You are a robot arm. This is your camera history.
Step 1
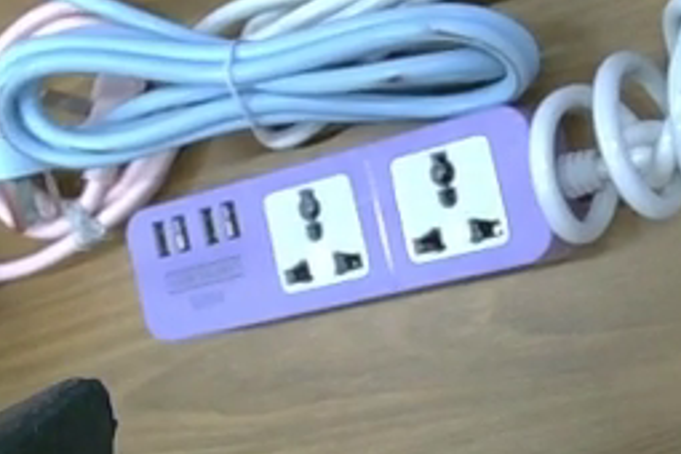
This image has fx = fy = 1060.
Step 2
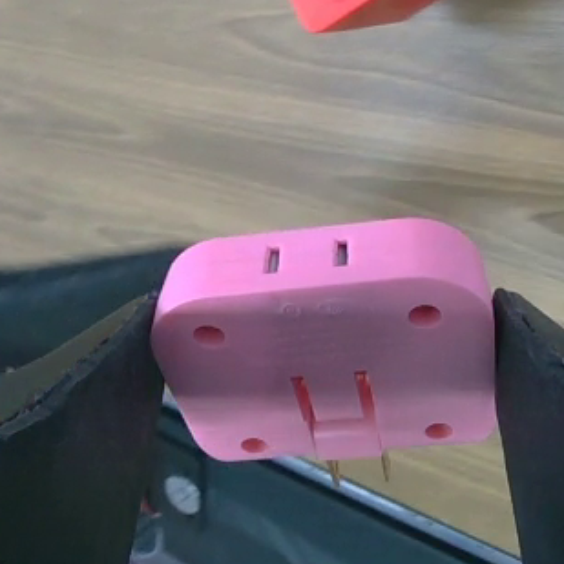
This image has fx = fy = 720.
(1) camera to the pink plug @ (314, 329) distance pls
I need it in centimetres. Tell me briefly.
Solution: In this image, the depth of the pink plug @ (314, 329) is roughly 13.0 cm.
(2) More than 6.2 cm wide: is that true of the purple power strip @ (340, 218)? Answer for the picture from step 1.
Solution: No
